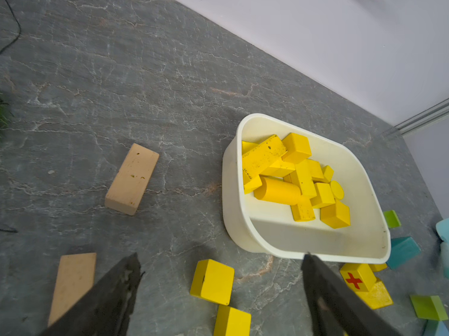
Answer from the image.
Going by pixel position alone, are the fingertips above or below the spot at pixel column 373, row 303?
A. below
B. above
B. above
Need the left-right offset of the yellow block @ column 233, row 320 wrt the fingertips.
right 1.7 cm
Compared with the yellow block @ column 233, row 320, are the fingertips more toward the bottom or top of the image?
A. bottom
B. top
B. top
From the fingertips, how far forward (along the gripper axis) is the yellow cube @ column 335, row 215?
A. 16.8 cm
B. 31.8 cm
A. 16.8 cm
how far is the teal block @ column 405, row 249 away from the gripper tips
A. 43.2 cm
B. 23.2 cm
A. 43.2 cm
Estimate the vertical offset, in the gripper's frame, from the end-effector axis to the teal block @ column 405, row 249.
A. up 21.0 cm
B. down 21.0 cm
B. down 21.0 cm
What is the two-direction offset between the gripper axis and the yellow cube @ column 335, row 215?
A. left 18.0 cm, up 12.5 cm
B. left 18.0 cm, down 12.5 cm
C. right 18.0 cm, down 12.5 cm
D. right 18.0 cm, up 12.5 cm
C. right 18.0 cm, down 12.5 cm
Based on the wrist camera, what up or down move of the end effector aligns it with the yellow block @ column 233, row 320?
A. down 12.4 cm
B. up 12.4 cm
A. down 12.4 cm
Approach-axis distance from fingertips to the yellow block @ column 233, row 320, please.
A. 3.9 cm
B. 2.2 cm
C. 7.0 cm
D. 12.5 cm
A. 3.9 cm
